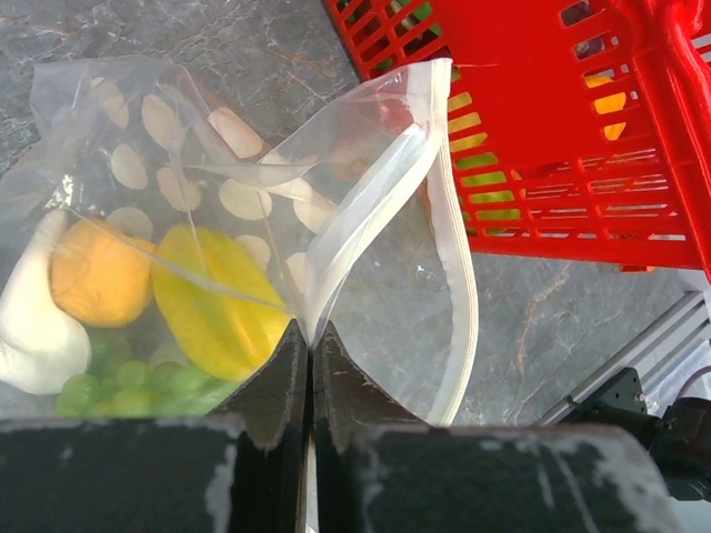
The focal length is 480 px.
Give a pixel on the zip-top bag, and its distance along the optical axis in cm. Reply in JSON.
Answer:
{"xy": [173, 167], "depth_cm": 30.6}

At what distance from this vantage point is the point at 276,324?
0.260 m

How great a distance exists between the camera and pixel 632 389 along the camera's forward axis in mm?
601

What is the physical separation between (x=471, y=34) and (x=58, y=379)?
316mm

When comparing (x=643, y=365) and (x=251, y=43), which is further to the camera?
(x=643, y=365)

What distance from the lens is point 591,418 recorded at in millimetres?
542

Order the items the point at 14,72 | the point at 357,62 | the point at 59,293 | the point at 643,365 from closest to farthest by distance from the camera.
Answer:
the point at 59,293 < the point at 14,72 < the point at 357,62 < the point at 643,365

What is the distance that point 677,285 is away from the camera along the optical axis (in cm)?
68.5

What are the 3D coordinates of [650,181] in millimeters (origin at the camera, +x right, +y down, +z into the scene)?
(156, -45, 268)

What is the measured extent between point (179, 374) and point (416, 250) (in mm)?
240

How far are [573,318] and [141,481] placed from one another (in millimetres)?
589

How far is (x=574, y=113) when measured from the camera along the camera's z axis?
0.900 ft

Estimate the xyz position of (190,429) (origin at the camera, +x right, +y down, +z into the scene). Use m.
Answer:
(-0.012, 0.011, 0.033)

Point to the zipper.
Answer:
(380, 189)

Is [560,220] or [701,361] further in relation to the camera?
[701,361]

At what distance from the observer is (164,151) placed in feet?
1.010

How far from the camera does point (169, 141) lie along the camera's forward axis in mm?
311

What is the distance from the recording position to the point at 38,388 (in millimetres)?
255

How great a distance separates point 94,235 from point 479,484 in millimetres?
296
